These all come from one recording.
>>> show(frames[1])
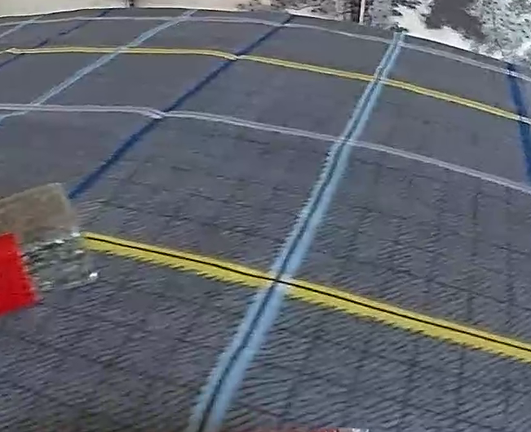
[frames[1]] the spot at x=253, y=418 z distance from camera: 13 cm
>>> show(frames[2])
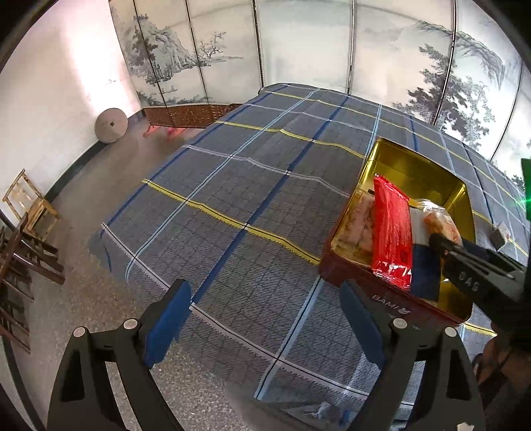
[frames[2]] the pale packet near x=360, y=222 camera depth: 19 cm
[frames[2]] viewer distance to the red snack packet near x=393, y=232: 16 cm
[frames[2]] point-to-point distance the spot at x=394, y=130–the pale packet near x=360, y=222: 36 cm
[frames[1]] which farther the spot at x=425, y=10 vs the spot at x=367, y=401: the spot at x=425, y=10
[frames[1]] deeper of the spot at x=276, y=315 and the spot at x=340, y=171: the spot at x=340, y=171
